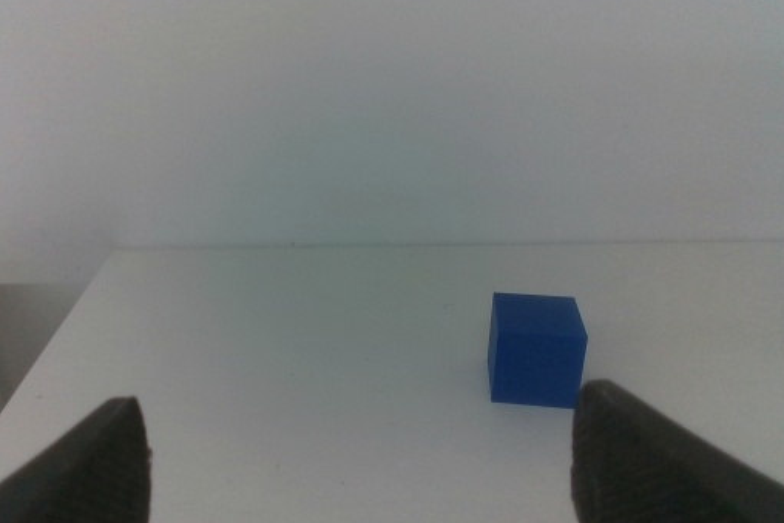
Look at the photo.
how far ahead along the gripper direction is the blue cube near (537, 338)
Use meters. Digits only. -> 0.263
Before grasping the blue cube near (537, 338), does the gripper need to go left? Return a boolean. -> false
